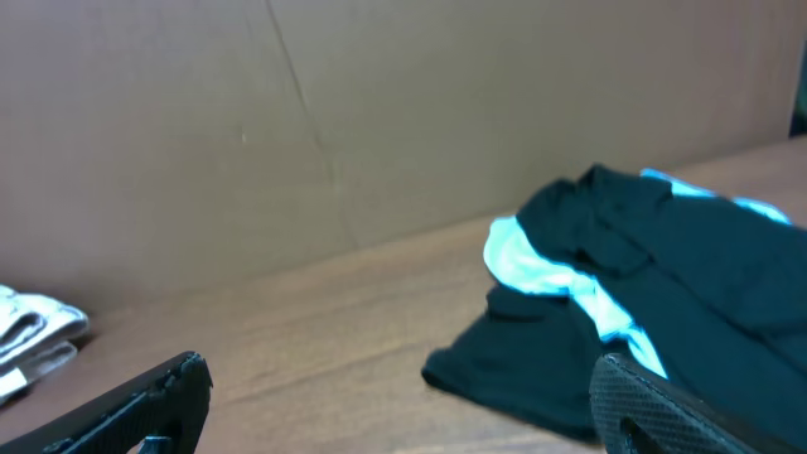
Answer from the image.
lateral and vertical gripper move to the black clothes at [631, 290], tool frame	190 mm to the right, 118 mm down.
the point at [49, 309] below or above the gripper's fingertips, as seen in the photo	Above.
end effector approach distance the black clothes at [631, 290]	213 mm.
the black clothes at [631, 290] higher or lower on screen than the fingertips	Higher.
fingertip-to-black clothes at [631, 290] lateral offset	190 mm to the right.
